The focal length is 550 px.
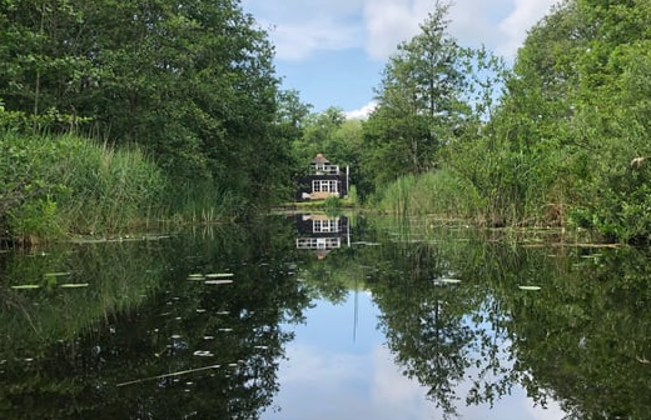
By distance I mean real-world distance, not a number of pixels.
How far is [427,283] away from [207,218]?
47.5ft

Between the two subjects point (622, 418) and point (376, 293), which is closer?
point (622, 418)

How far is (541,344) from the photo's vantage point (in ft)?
10.0

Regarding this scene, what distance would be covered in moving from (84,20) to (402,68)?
1972 cm

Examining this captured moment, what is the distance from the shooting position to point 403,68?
31.4m

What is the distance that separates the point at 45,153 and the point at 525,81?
30.6 feet

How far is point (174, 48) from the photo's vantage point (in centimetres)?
1727

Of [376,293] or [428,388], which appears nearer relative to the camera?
[428,388]

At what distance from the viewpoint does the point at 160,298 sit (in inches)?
184

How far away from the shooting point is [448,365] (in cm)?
289

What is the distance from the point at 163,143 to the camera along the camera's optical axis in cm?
1670

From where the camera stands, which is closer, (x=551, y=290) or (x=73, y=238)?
(x=551, y=290)

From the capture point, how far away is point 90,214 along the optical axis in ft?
37.1

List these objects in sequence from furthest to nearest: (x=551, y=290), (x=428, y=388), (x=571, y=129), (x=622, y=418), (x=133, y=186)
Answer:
(x=133, y=186), (x=571, y=129), (x=551, y=290), (x=428, y=388), (x=622, y=418)

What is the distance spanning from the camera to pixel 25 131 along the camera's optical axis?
9.30 m

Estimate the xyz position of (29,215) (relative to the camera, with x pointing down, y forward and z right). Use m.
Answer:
(0.07, 8.90, -4.54)

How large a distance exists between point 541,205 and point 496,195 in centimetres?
113

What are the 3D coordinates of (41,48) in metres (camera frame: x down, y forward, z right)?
(-4.18, 14.57, -7.24)

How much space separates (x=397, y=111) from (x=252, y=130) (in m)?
11.5

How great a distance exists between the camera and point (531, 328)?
11.2ft

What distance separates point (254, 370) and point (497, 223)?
33.4ft

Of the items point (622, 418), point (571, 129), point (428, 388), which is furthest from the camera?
point (571, 129)

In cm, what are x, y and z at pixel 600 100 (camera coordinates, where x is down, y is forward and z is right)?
(-224, 1074, 563)
